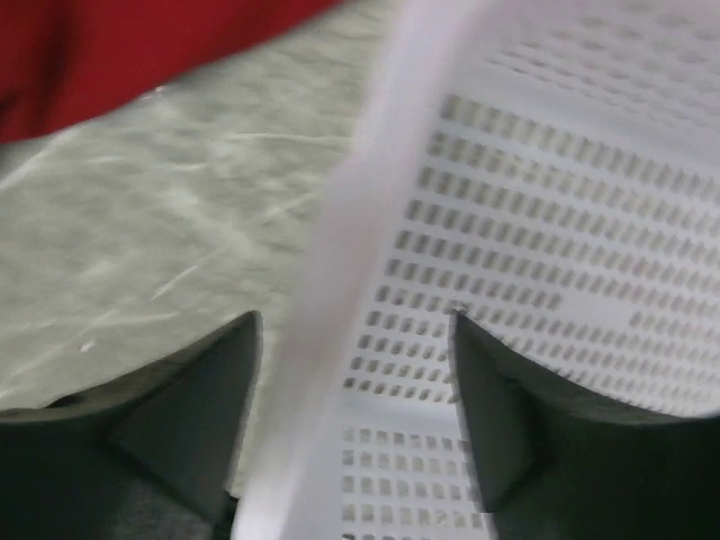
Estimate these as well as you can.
left or right: the red cloth at <79, 59> position relative to gripper in the image?
left
So if the red cloth at <79, 59> were to go to where the white perforated plastic basket at <525, 182> is, what's that move in the camera's left/right, up/down and forward/back? (in millimetres) Use signs: + is right and down and forward.
181, 35, 53
